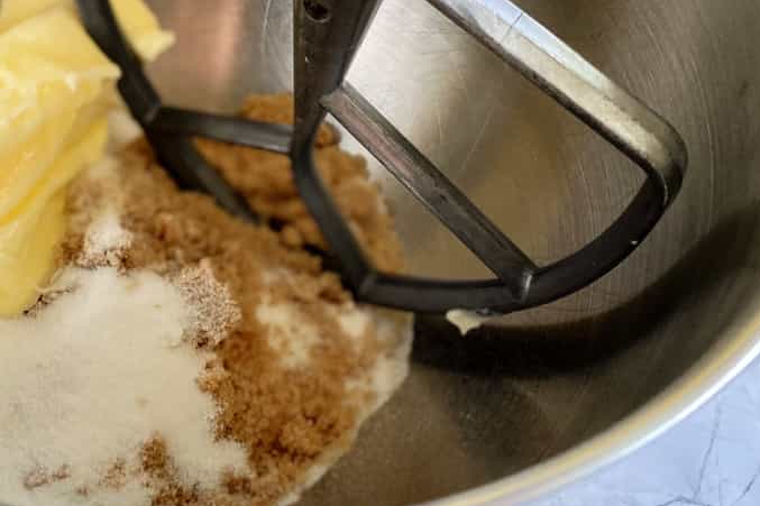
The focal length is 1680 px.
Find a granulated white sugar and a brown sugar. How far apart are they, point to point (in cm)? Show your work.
Granulated white sugar: at (53, 391), depth ≈ 32.3 cm
Brown sugar: at (255, 314), depth ≈ 34.1 cm
Gap in the image plane ≈ 4.2 cm
Depth gap = 34.1 − 32.3 = 1.8 cm
Total distance = √(gap in the image plane² + depth gap²) = √(4.2² + 1.8²) = 4.6 cm
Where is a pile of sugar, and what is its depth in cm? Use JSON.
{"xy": [155, 351], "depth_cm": 33.1}
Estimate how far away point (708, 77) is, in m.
0.296
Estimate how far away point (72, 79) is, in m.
0.343
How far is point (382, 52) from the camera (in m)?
0.352
